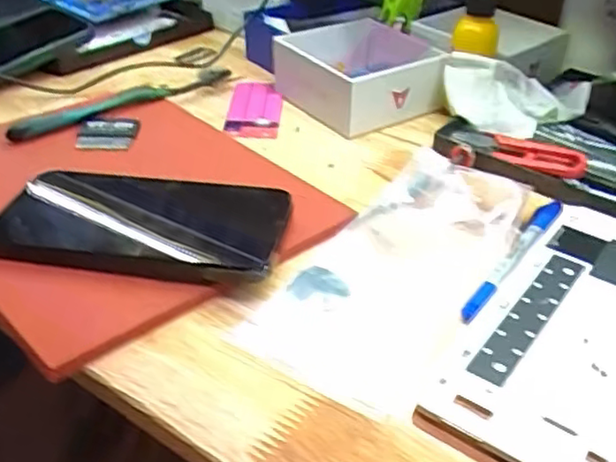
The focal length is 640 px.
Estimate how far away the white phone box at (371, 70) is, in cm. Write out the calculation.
Opposite edges: (276, 90), (448, 54)
Physical size ≈ 14.5 cm
Size in pixels = √((448 - 276)² + (90 - 54)²) = 176 px
Depth = focal length × physical size / size in pixels = 640 × 14.5 / 176 = 52.7 cm
